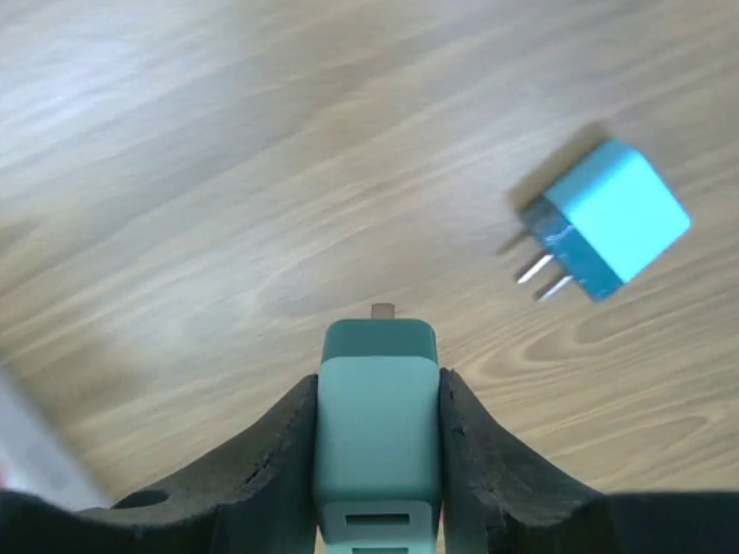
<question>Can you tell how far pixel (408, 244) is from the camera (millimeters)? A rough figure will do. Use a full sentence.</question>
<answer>Pixel (408, 244) lies at roughly 235 mm from the camera.</answer>
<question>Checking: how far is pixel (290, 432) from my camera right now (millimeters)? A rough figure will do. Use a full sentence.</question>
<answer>Pixel (290, 432) has a depth from the camera of 107 mm.</answer>
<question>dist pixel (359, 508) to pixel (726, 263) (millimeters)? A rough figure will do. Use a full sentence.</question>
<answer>The Euclidean distance from pixel (359, 508) to pixel (726, 263) measures 210 mm.</answer>
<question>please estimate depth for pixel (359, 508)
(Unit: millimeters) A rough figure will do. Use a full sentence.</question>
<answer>Seen from the camera, pixel (359, 508) lies at a depth of 113 mm.</answer>
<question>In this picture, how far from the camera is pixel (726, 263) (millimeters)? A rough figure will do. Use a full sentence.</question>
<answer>Measured from the camera, pixel (726, 263) is 244 mm away.</answer>
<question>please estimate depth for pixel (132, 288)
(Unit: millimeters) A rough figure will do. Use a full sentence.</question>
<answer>Measured from the camera, pixel (132, 288) is 238 mm away.</answer>
